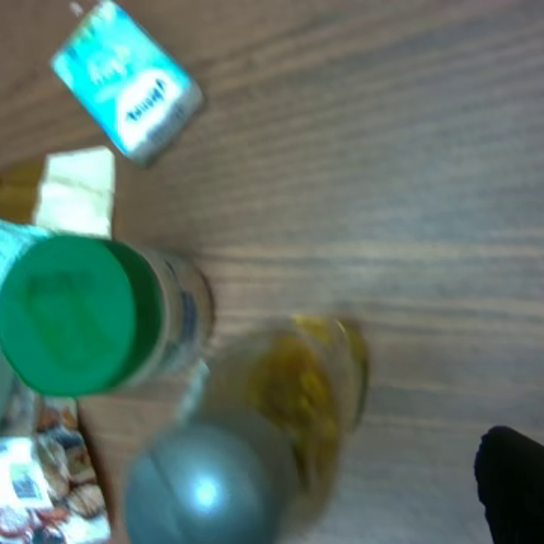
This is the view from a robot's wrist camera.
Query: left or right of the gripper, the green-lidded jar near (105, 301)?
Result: That's left.
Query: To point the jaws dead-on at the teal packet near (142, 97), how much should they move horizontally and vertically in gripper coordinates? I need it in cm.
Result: Go 5.4 centimetres left and 4.7 centimetres up.
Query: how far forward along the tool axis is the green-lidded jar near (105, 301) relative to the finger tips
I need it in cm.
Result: 9.3 centimetres in the pointing direction.
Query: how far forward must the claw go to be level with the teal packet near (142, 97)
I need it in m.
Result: That'd be 0.196 metres.
